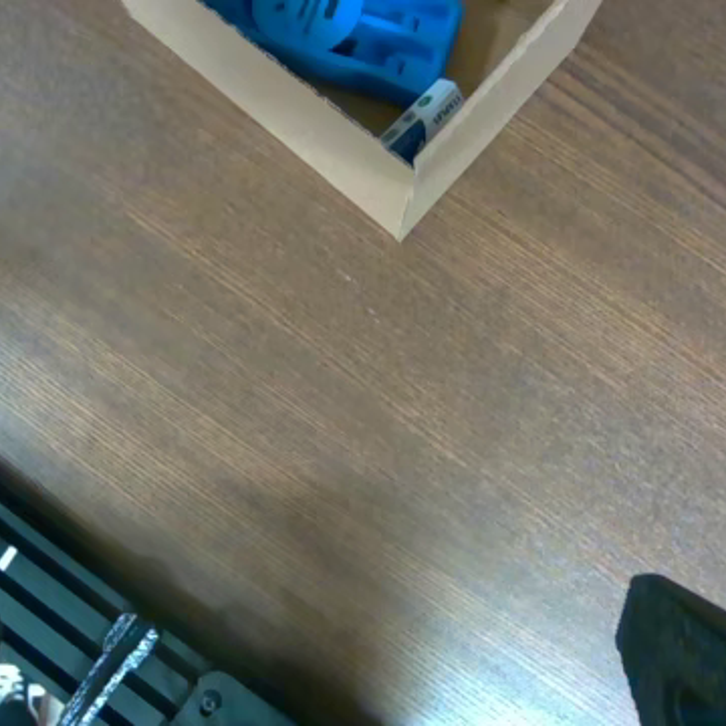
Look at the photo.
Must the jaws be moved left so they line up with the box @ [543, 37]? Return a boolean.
False
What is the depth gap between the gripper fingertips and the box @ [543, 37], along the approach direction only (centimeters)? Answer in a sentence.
In the gripper's forward direction, the gap from the tips to the box @ [543, 37] measures 20.2 cm.
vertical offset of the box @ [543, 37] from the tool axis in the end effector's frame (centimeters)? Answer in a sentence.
The up/down move of the end effector in its own frame that lines it up with the box @ [543, 37] is 8.0 cm up.
